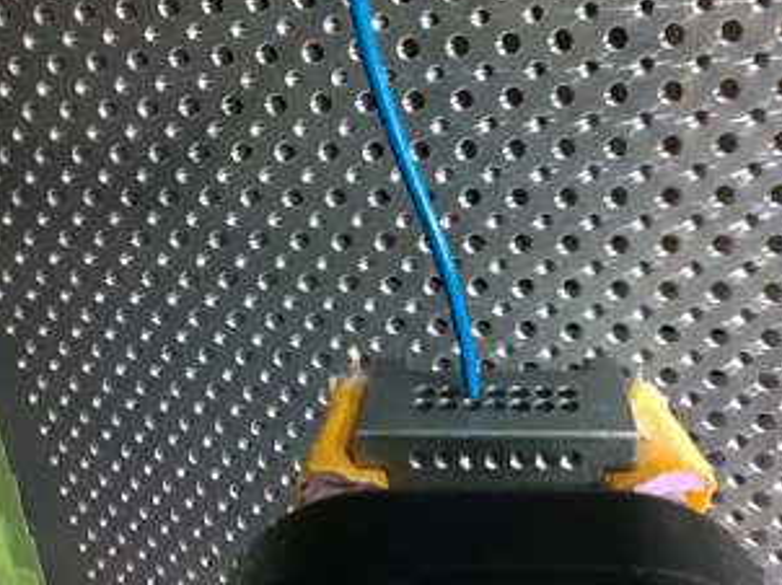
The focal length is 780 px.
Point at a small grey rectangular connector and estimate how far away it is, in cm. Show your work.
Location: (545, 433)
Edges: (358, 423), (635, 427)
Size in the image = √((635 - 358)² + (427 - 423)²) = 277 px
True size ≈ 4.3 cm
Distance = focal length · true size / size in the image = 780 · 4.3 / 277 = 12.1 cm
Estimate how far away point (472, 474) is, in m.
0.12
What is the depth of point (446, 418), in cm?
12.1
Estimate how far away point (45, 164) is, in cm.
36.1
